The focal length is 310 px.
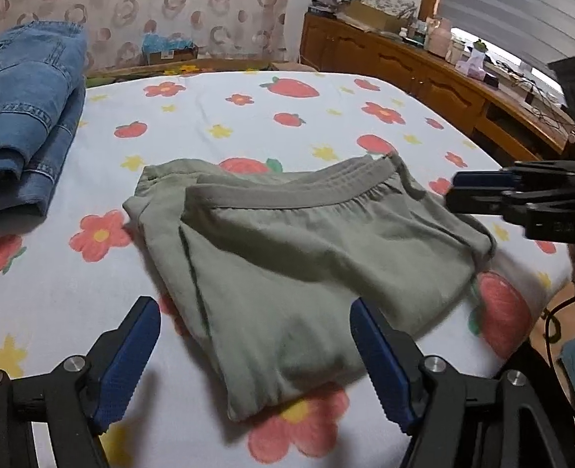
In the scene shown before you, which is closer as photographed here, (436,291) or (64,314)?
(64,314)

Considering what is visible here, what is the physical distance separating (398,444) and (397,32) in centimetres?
209.7

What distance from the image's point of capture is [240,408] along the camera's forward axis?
0.107 metres

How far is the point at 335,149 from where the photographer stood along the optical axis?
29.5 centimetres

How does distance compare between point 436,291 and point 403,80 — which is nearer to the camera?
point 436,291

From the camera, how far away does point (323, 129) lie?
0.323 m

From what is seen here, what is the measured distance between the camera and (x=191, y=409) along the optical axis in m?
0.116

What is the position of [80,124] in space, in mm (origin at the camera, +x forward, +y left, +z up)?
(259, 217, 117)

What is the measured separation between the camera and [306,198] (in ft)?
0.586

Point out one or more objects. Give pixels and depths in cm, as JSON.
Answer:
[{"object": "folded olive-green pants", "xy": [303, 259], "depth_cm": 15.2}, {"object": "wooden sideboard", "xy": [438, 84], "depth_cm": 127.6}, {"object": "flowered bed sheet", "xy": [242, 114], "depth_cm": 31.5}]

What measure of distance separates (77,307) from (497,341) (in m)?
0.262

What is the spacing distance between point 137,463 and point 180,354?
0.058 m

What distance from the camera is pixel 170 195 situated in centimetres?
17.6

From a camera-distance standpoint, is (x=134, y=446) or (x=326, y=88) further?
(x=326, y=88)

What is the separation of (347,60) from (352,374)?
2.012 metres

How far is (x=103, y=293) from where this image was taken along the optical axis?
0.144m

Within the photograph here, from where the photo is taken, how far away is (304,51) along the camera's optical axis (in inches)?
80.37

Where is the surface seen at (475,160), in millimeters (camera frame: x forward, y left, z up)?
(366, -264, 98)
